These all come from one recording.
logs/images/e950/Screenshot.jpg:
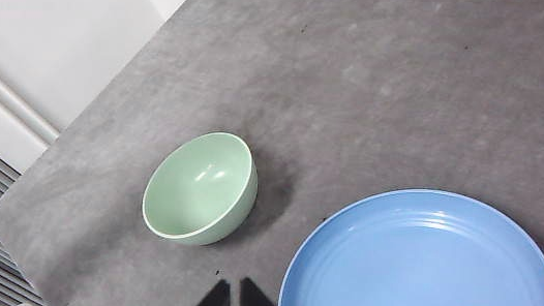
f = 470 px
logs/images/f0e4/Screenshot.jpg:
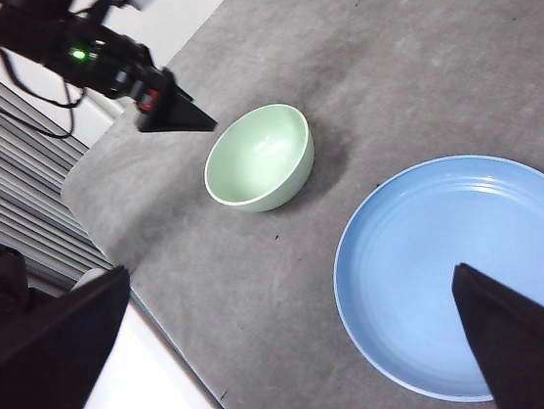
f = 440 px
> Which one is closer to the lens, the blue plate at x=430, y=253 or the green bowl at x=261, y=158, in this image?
The blue plate
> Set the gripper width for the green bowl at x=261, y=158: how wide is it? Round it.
0.13 metres
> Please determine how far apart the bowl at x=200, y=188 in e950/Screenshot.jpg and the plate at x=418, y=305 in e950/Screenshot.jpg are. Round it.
0.28 metres
